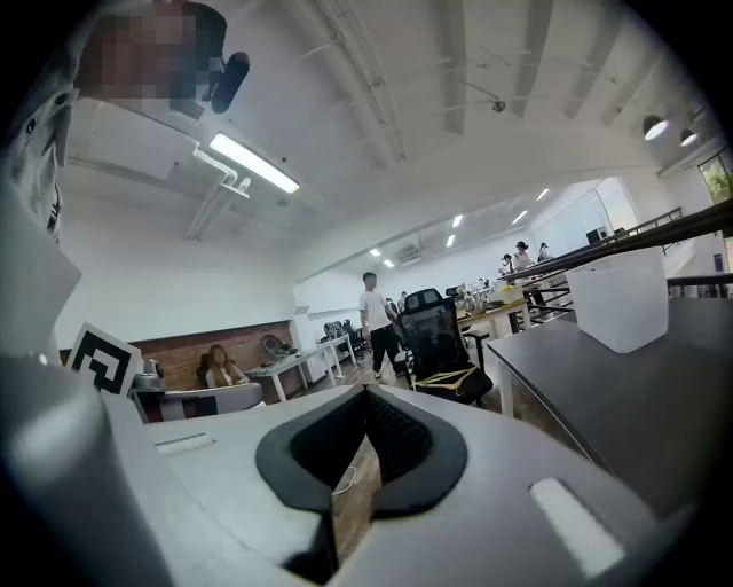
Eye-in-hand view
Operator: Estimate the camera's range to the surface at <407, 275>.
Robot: Approximately 6.1 meters.
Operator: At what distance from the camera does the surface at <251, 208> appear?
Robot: Looks like 2.3 meters.
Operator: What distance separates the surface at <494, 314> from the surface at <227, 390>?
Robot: They're about 1.9 meters apart.
